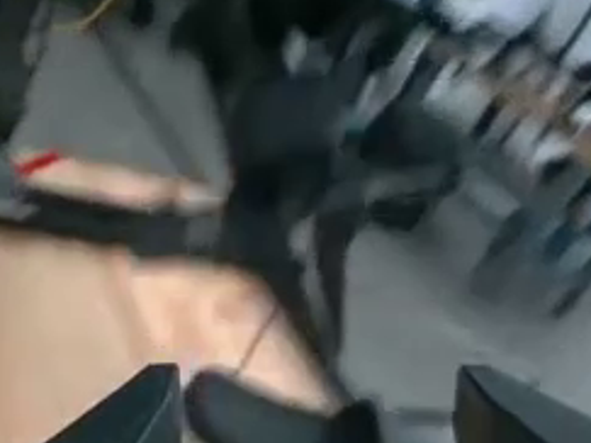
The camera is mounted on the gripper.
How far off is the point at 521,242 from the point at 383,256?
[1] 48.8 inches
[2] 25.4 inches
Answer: [2] 25.4 inches
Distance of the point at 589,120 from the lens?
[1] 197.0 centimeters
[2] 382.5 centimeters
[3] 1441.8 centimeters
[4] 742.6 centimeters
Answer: [2] 382.5 centimeters
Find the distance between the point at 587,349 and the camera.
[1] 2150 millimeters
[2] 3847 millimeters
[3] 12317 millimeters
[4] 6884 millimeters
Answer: [2] 3847 millimeters
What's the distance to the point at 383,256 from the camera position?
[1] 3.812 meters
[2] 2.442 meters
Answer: [1] 3.812 meters
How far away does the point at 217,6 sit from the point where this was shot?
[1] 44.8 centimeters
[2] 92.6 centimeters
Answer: [1] 44.8 centimeters
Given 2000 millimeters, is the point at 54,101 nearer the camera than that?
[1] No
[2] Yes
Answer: [1] No
